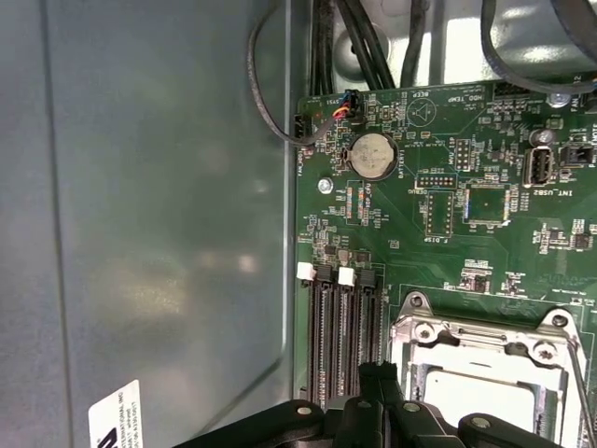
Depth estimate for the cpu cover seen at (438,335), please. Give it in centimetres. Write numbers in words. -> sixteen centimetres
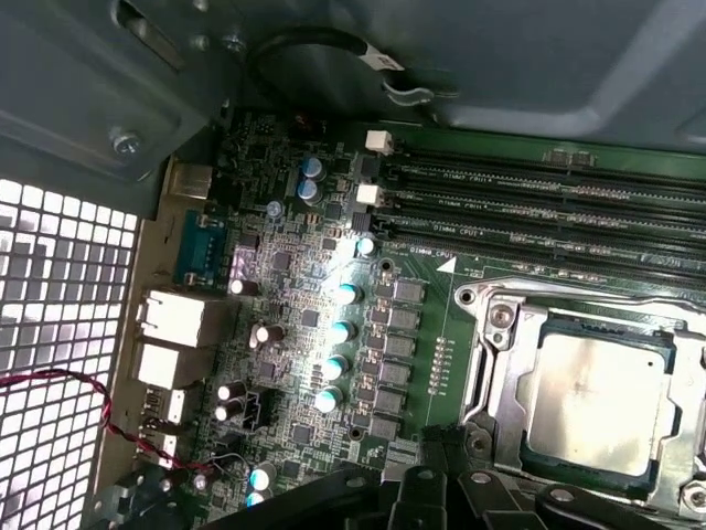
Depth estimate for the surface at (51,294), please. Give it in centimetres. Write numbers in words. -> thirteen centimetres
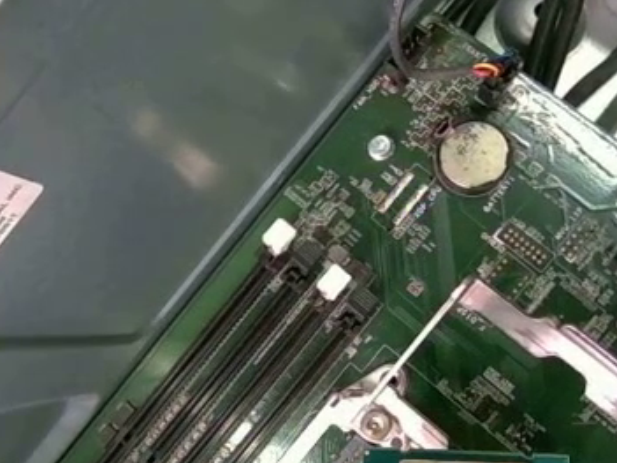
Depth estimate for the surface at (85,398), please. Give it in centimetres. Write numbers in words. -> twenty-one centimetres
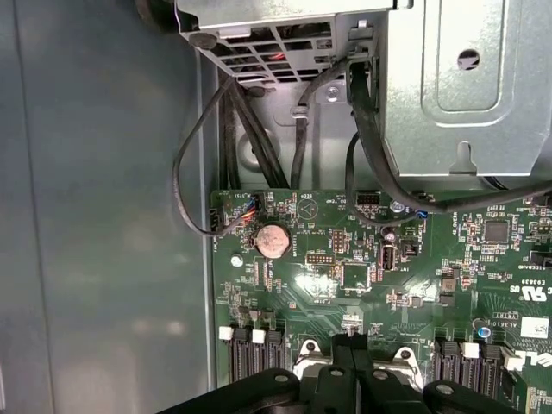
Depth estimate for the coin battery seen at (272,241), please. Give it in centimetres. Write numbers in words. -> twenty centimetres
